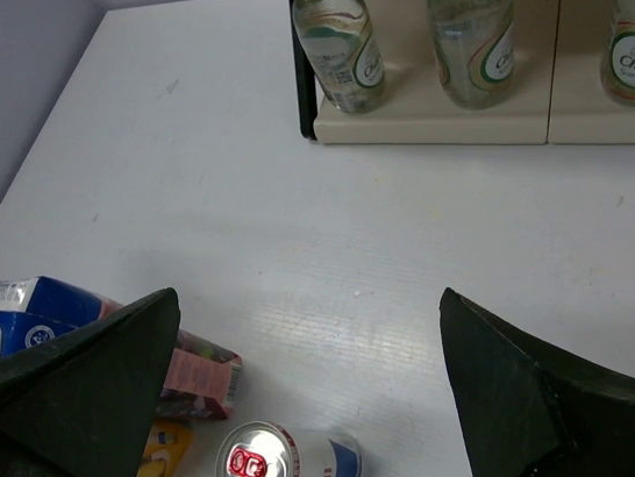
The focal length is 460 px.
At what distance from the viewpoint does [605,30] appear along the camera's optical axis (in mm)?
411

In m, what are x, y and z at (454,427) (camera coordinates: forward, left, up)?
(0.351, -0.107, -0.148)

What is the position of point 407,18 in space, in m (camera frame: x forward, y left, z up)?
(0.508, -0.100, 0.245)

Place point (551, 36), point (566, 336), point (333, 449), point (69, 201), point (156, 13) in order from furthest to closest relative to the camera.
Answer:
1. point (156, 13)
2. point (69, 201)
3. point (551, 36)
4. point (566, 336)
5. point (333, 449)

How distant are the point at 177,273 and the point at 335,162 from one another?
0.217 meters

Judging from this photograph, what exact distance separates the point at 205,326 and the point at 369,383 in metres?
0.186

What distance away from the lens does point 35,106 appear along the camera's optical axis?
0.752 m

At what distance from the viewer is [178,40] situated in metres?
0.704

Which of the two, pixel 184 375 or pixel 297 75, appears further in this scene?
pixel 297 75

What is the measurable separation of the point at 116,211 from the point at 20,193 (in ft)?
0.724

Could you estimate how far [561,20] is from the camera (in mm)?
434

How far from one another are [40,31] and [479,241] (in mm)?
767

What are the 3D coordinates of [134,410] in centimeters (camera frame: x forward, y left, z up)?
(11.7, 4.7, -4.4)

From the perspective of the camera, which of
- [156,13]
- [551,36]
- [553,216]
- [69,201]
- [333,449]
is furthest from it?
[156,13]

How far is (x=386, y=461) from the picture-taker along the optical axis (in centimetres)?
36.0

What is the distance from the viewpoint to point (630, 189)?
14.62 inches

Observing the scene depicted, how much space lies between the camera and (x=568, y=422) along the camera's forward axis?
70 millimetres

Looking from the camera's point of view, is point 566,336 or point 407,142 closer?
point 566,336

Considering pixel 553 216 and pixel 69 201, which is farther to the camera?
pixel 69 201

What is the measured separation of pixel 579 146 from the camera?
40.1 centimetres

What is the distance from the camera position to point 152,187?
0.590 meters

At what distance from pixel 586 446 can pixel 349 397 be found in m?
0.343
